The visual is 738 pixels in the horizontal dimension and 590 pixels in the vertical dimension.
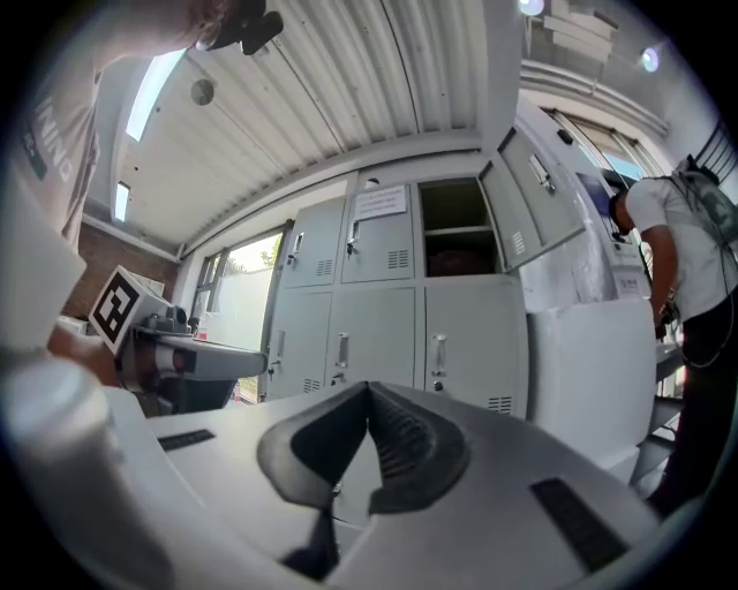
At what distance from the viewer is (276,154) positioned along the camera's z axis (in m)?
1.369

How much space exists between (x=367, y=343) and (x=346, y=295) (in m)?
0.180

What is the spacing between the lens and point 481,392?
38.0 cm

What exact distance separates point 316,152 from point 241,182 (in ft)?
3.564

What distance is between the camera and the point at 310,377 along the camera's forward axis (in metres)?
0.557

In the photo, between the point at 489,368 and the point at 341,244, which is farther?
the point at 341,244

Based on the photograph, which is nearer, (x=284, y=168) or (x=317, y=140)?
(x=317, y=140)

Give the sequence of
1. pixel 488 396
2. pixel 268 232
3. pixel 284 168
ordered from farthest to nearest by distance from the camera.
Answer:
1. pixel 268 232
2. pixel 284 168
3. pixel 488 396

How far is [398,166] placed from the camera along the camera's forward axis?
1.303 m

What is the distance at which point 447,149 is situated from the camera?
1138 mm

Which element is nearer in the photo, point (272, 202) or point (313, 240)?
point (313, 240)

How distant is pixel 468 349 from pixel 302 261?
694 mm

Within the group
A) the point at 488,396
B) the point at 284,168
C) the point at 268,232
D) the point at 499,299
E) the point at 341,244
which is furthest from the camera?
the point at 268,232

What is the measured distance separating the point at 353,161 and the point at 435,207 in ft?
3.660

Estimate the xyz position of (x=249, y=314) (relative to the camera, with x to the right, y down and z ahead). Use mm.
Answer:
(-1473, 232, 1856)

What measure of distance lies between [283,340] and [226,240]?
2930 millimetres

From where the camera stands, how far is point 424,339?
0.471m

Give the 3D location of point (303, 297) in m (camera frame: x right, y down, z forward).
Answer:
(-0.263, 0.012, 0.654)

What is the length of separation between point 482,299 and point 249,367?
53.0cm

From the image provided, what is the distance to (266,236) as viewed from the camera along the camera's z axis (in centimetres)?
214.5

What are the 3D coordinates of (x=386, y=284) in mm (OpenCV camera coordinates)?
(51, -35, 553)

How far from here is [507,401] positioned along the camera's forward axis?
348 mm

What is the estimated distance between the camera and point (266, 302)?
1.663m
